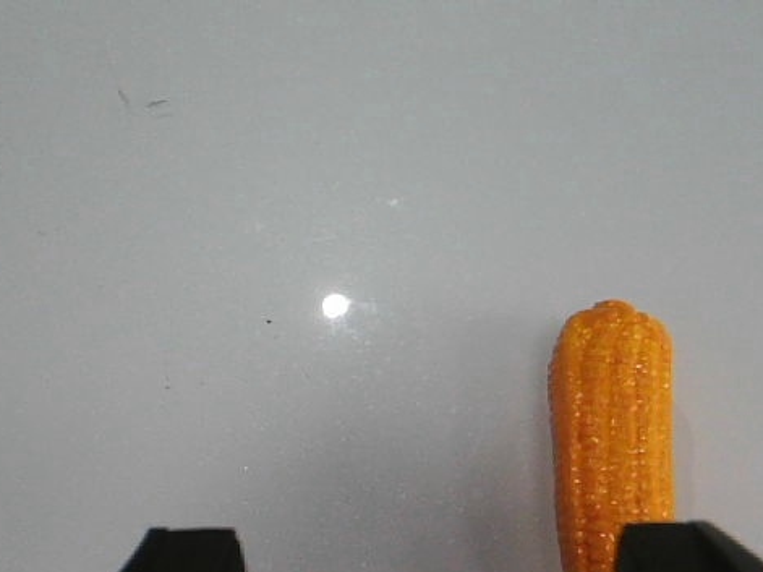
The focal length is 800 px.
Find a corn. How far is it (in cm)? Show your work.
Position in the image: (613, 355)
Edges: (556, 489), (673, 487)
Apparent span = √((673 - 556)² + (489 - 487)²) = 117 px
Physical span ≈ 4.0 cm
Distance = focal length · physical span / apparent span = 800 · 4.0 / 117 = 27.4 cm
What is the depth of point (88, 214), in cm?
41.3
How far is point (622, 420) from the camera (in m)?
0.29
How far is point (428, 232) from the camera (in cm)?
38.5
